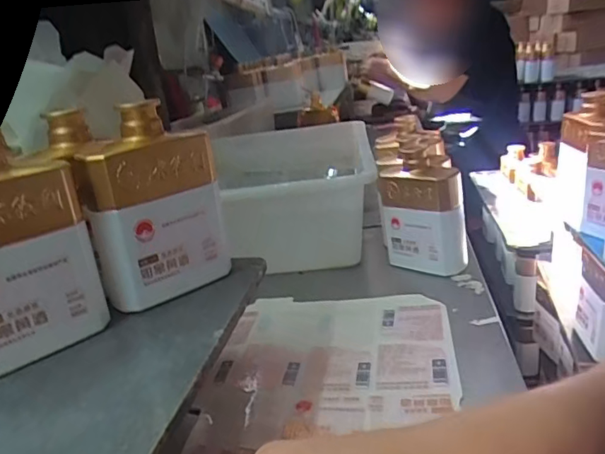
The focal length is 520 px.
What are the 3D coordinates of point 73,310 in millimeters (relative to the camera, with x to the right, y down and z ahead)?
(-173, 63, 390)

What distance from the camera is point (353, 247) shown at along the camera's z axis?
0.75 metres

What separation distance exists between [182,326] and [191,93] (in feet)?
4.46

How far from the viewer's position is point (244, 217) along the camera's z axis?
29.38 inches

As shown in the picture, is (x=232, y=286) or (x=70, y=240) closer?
(x=70, y=240)

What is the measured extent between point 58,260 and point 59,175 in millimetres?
62

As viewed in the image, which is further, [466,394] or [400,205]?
[400,205]

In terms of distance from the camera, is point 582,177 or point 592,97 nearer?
point 592,97

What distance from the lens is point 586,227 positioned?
70.9cm

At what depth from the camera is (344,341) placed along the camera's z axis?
0.58 metres

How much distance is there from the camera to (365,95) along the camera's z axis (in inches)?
81.95

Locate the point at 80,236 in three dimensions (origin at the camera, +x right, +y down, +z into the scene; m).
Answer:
(-0.166, 0.007, 0.387)

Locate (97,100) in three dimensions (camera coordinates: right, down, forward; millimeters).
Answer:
(-326, -202, 822)

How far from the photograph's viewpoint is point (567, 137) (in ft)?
2.49

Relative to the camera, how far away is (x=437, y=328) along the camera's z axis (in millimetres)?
573

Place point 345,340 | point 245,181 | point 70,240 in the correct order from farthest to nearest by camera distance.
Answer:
point 245,181, point 345,340, point 70,240

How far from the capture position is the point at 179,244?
17.49 inches

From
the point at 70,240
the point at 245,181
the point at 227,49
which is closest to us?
the point at 70,240

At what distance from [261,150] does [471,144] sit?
1.15 meters

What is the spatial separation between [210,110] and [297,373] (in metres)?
1.27

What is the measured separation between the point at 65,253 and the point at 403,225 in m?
0.45

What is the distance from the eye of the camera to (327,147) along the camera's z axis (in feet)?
3.55

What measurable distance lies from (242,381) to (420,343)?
0.19m
